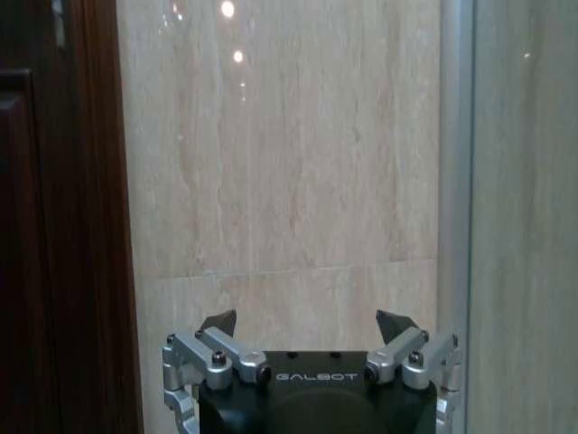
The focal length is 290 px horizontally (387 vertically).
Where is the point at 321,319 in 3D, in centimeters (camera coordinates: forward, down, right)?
(50.5, 12.7, 5.1)

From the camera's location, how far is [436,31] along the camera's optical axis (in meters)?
0.495

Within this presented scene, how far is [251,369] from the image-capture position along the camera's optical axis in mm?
124

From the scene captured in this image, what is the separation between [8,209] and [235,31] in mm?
476

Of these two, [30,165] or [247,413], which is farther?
[30,165]

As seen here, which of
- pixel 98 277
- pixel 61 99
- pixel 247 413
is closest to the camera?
pixel 247 413

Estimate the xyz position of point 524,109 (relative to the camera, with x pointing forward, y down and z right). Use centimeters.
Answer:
(52.3, -15.1, 42.0)

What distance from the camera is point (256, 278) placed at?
0.484m

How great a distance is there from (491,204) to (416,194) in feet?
0.464

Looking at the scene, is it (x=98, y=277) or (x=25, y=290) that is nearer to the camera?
(x=98, y=277)

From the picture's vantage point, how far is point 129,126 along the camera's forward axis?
442 millimetres

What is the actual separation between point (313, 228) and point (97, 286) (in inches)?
13.49

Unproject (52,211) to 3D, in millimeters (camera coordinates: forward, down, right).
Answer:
(528, -14, -440)

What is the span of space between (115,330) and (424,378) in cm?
46.1

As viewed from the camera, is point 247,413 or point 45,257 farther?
point 45,257

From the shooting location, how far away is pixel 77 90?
1.356 feet

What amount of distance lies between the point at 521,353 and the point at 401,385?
596 mm

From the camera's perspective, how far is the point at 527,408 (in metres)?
0.558

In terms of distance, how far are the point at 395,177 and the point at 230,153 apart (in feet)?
0.920

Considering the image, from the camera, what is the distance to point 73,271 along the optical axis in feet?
1.775

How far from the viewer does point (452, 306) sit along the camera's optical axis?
496 millimetres

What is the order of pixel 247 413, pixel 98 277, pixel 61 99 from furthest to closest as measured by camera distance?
pixel 61 99 > pixel 98 277 > pixel 247 413

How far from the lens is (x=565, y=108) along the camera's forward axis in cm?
53.3
